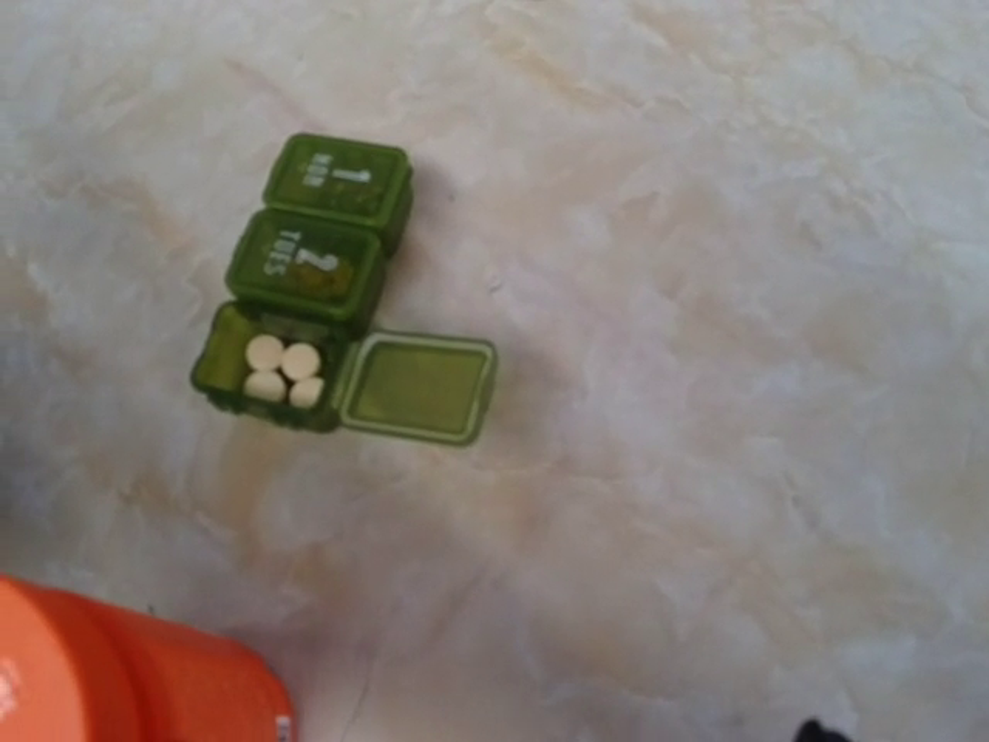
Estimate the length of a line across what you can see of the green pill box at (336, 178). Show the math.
True size ≈ 4.4 cm
Edge pixels: (280, 154), (410, 209)
Apparent size = √((410 − 280)² + (209 − 154)²) = 141 px
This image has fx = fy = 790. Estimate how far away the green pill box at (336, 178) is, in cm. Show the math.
Depth = focal length × true size ÷ apparent size = 790 × 4.4 ÷ 141 = 24.7 cm
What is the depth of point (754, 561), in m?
0.206
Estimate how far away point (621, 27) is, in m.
0.286
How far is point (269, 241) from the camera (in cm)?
22.1
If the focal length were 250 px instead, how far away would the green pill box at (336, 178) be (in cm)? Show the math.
Depth = focal length × true size ÷ apparent size = 250 × 4.4 ÷ 141 = 7.8 cm
